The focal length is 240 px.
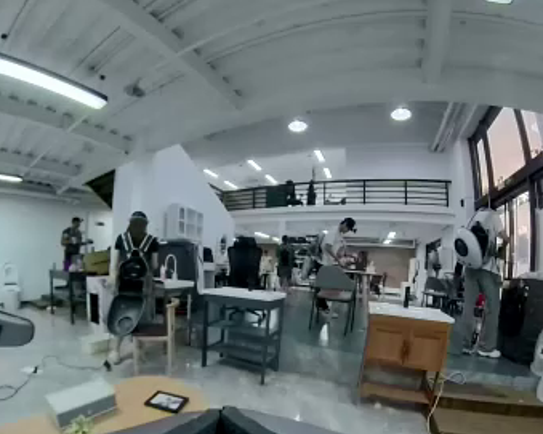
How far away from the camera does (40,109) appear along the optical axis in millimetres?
2201

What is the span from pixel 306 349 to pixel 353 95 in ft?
7.894

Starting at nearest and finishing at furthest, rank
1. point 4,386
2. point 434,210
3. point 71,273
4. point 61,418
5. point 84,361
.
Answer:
point 61,418, point 4,386, point 84,361, point 71,273, point 434,210

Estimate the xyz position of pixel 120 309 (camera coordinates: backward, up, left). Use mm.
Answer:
(-1721, -750, 1303)

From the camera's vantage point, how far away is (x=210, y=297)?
2.063 m

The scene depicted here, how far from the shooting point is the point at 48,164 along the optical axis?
3503mm

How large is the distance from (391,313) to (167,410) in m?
1.597

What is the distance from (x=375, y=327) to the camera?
158.8 cm

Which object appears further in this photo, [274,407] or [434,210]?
[434,210]

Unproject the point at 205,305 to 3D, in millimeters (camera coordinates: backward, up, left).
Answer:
(-2122, -819, 613)

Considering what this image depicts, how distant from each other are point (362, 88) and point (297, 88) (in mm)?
617

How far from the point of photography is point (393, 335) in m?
1.523

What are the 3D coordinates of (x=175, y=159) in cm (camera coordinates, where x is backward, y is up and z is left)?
(-496.3, 128.6, 194.5)

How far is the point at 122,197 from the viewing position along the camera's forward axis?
3537 mm

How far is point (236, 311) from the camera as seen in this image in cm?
294.6

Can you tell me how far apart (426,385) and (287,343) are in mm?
1295

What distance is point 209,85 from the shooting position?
226.6 centimetres

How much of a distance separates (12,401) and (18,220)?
487.6cm

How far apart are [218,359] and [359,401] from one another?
57.66 inches

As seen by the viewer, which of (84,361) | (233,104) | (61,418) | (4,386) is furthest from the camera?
(233,104)

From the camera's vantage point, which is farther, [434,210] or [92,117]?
[434,210]

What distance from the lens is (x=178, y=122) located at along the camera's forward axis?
10.036ft

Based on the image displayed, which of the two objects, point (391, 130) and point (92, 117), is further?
point (391, 130)
